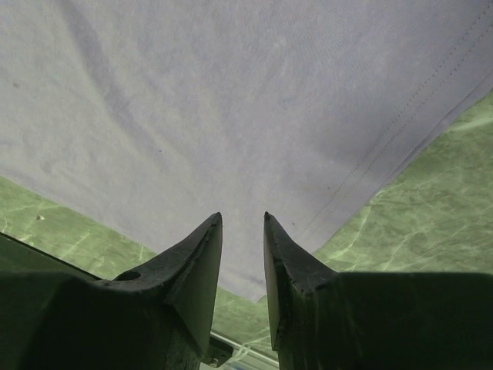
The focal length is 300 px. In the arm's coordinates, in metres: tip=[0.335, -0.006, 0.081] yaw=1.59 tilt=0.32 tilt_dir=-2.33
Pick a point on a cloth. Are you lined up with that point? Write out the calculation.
Cloth: at (152, 116)
Spot straight below the gripper: (269, 149)
Gap right in the image ~ -0.082 m
Gap up in the image ~ 0.017 m
Image right, in the arm's axes = (cos(yaw), sin(yaw)) = (cos(1.59), sin(1.59)) = (-0.019, 1.000)
Image up, in the arm's axes = (-sin(yaw), cos(yaw)) = (-1.000, -0.019)
Move = gap right * image right + gap up * image up = -0.082 * (-0.019, 1.000) + 0.017 * (-1.000, -0.019) = (-0.015, -0.082) m
New position = tip + move = (0.335, -0.006) + (-0.015, -0.082) = (0.320, -0.088) m
Distance to move = sqrt((-0.015)**2 + (-0.082)**2) = 0.083 m
Lined up (within 0.02 m)? 0.083 >= 0.02, so no
